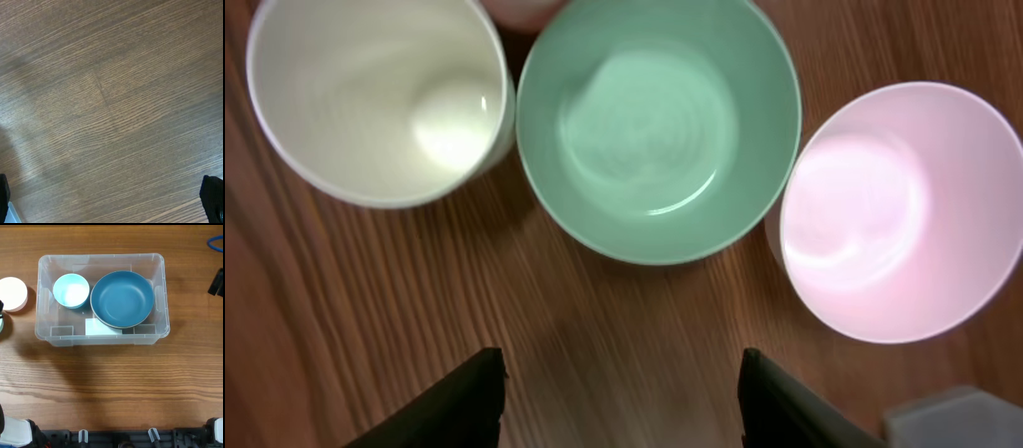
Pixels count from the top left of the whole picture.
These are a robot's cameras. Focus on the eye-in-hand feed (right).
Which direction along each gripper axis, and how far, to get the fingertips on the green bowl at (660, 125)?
Should be 1.9 cm right, 2.6 cm up and 14.4 cm forward.

